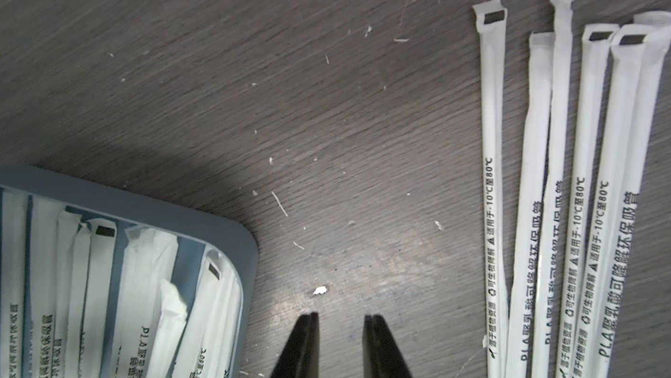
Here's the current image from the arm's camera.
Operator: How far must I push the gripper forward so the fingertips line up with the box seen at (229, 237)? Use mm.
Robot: approximately 71 mm
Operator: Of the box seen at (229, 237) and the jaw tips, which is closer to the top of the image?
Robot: the box seen at (229, 237)
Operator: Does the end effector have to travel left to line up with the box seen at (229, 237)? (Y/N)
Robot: Y
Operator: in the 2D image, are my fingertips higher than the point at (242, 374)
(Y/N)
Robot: Y
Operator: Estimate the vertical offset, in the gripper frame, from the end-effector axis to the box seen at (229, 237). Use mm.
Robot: down 30 mm
